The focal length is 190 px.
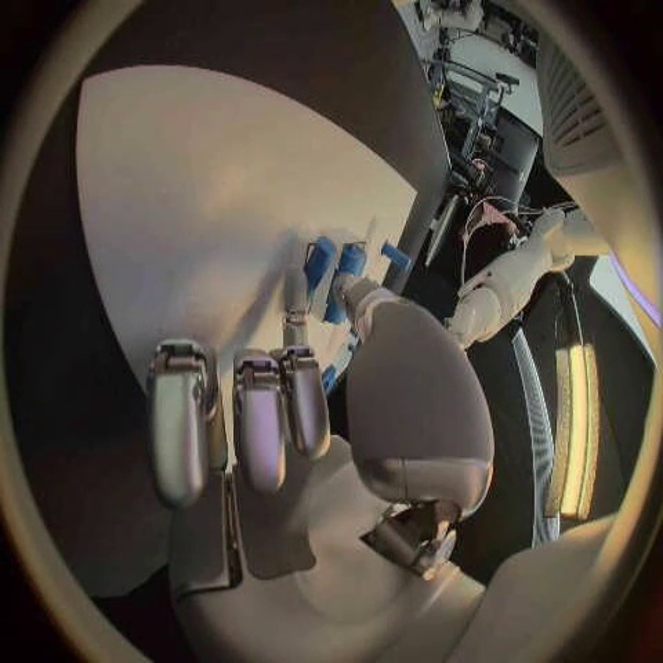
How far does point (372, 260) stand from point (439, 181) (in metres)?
0.378

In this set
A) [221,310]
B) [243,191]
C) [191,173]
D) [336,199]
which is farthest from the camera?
[336,199]

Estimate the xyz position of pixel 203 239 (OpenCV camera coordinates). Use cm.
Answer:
(-5.9, -3.4, 7.2)

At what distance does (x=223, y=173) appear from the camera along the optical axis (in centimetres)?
6.4

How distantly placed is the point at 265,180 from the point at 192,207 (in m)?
0.039

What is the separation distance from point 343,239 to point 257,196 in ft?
0.325

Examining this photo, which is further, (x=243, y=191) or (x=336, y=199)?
(x=336, y=199)

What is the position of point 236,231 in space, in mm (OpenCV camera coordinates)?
(-47, -41, 85)

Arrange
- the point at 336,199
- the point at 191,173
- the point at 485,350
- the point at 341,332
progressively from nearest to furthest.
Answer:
1. the point at 191,173
2. the point at 336,199
3. the point at 341,332
4. the point at 485,350

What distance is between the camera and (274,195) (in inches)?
3.59

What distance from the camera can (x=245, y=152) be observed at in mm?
67

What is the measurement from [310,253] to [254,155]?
0.248ft

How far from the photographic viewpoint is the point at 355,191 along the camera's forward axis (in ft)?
0.478

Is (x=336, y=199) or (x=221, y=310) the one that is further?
(x=336, y=199)

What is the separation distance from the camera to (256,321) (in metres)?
0.129

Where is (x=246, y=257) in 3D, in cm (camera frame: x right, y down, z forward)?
(-4.6, -3.3, 9.7)

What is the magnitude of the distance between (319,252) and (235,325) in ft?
0.229

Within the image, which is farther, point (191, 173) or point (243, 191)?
point (243, 191)

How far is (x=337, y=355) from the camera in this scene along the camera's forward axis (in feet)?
1.167

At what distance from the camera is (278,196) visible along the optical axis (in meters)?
0.094

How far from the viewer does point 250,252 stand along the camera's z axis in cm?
9.8

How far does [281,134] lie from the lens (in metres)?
0.074

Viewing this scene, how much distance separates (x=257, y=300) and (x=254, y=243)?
1.32 inches
